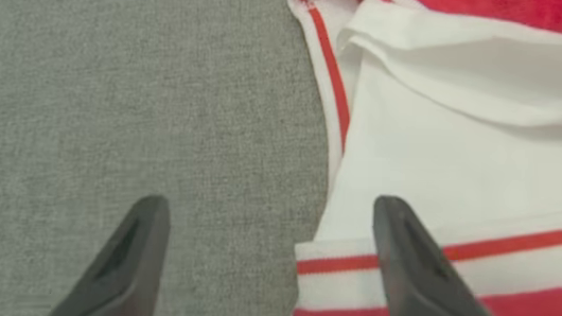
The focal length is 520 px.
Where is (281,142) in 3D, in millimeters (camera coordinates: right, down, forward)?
(0, -5, 167)

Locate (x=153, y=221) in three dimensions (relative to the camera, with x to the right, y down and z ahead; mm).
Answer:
(-24, 12, 94)

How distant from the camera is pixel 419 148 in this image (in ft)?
0.494

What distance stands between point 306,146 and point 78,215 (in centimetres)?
7.6

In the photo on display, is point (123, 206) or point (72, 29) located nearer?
point (123, 206)

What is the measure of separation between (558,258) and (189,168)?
4.20 inches

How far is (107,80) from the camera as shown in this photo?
0.191 metres

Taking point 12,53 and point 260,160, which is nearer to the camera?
point 260,160

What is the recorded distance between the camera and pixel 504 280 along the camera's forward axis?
0.128 meters

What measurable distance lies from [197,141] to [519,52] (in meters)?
0.098

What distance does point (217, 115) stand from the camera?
17.6 centimetres

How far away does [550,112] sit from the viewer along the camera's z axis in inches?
5.68

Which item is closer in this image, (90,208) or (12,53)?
(90,208)

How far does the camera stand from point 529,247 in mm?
132

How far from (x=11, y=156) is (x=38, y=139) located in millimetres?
11

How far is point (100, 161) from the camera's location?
171mm

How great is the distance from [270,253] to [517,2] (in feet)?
0.382

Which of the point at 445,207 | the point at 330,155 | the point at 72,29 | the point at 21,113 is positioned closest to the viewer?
the point at 445,207

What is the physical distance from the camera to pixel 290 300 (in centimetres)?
14.1

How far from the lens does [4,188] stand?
0.560ft

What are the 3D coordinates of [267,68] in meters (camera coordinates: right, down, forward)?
(-0.005, -0.032, 0.184)

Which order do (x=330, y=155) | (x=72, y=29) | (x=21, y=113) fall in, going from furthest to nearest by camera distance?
(x=72, y=29) > (x=21, y=113) > (x=330, y=155)
